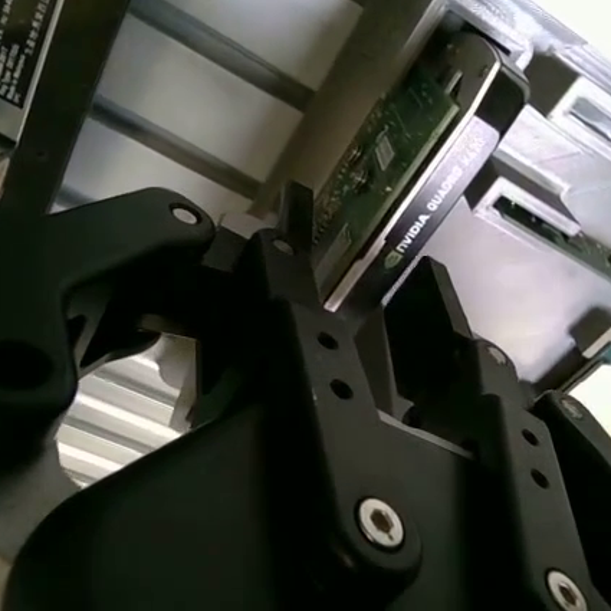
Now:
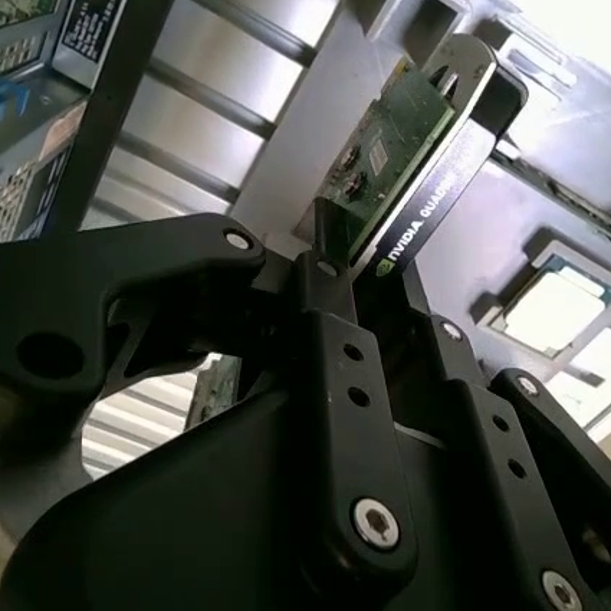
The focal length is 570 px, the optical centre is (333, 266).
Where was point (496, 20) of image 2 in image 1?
[552, 55]
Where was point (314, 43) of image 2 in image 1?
[316, 85]
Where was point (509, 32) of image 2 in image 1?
[573, 73]
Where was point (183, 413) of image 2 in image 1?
hidden
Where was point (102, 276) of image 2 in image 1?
on the gripper
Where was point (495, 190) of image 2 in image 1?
[539, 263]
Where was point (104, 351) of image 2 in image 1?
on the gripper
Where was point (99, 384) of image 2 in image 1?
on the gripper
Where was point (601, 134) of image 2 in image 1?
out of view
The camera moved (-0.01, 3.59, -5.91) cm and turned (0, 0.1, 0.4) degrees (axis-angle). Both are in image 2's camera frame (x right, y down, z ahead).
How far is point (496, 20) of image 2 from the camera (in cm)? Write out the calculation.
In image 1: (552, 55)
Lens distortion: small
With the camera's turn undone = (552, 55) rotated by (0, -0.1, -0.4) degrees = (549, 54)
Parallax in x = 549 - 496 = 53 px
Pixels from centre = 549 - 333 = 216 px
Depth = (focal length * move right - pixels from centre * move ahead) / parallax = (570 * (-0.01) - 216 * (-5.91)) / 53 = (-5.7 - (-1276.56)) / 53 = 1270.86 / 53 = 24.0 cm
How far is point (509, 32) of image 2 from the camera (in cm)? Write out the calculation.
In image 1: (573, 73)
Lens distortion: small
With the camera's turn undone = (573, 73) rotated by (0, -0.1, -0.4) degrees = (570, 71)
Parallax in x = 570 - 509 = 61 px
Pixels from centre = 570 - 333 = 237 px
Depth = (focal length * move right - pixels from centre * move ahead) / parallax = (570 * (-0.01) - 237 * (-5.91)) / 61 = (-5.7 - (-1400.67)) / 61 = 1394.97 / 61 = 22.9 cm
